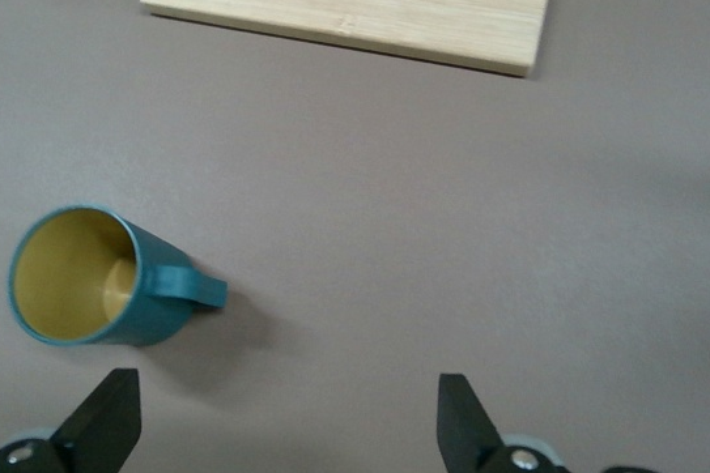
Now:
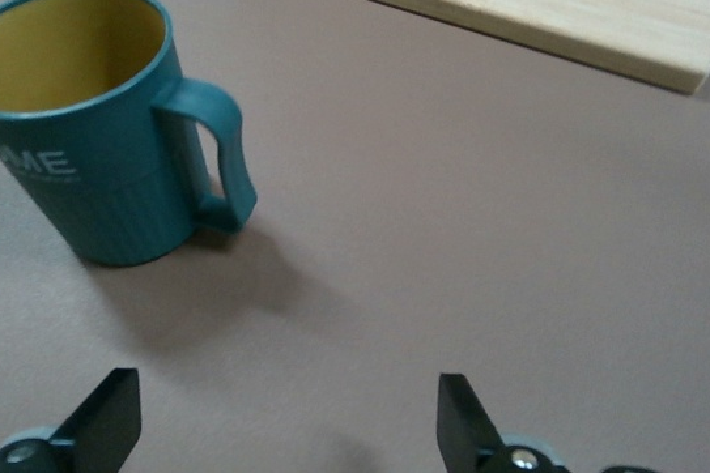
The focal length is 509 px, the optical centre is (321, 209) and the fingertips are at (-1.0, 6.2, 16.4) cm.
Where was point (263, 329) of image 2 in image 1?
[261, 361]
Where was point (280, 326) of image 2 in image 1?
[272, 356]
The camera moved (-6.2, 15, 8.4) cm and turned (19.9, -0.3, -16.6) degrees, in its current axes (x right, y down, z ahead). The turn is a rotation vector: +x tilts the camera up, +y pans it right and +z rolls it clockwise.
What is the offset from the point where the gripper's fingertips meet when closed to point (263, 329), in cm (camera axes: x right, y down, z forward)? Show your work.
In image 1: (261, 361)
Lens distortion: small
Without the rotation = (261, 361) rotated by (-19.9, 0.3, 16.6) degrees = (176, 553)
Parallax in y = 553 - 329 = 224 px
Pixels from centre = 553 - 209 = 344 px
Depth = (focal length * move down - pixels from centre * move ahead) / parallax = (509 * 15 - 344 * 8.4) / 224 = (7635 - 2889.6) / 224 = 4745.4 / 224 = 21.2 cm
Right of the camera = (x - centre x) * depth / focal length = (263 - 321) * 21.2 / 509 = -2.4 cm
Down from the camera = (y - centre y) * depth / focal length = (329 - 209) * 21.2 / 509 = 5.0 cm
From the fingertips = (right, down, depth) - fingertips = (-2.4, 5.0, 21.2) - (-1.0, 6.2, 16.4) = (-1.4, -1.2, 4.8) cm
Between the fingers? no
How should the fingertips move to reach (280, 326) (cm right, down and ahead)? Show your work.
In image 1: (272, 356)
Lens distortion: small
Without the rotation = (272, 356) rotated by (-19.9, 0.3, 16.6) degrees = (190, 550)
Parallax in y = 550 - 326 = 224 px
Pixels from centre = 550 - 209 = 341 px
Depth = (focal length * move down - pixels from centre * move ahead) / parallax = (509 * 15 - 341 * 8.4) / 224 = (7635 - 2864.4) / 224 = 4770.6 / 224 = 21.3 cm
Right of the camera = (x - centre x) * depth / focal length = (280 - 321) * 21.3 / 509 = -1.7 cm
Down from the camera = (y - centre y) * depth / focal length = (326 - 209) * 21.3 / 509 = 4.9 cm
From the fingertips = (right, down, depth) - fingertips = (-1.7, 4.9, 21.3) - (-1.0, 6.2, 16.4) = (-0.7, -1.3, 4.9) cm
Between the fingers? no
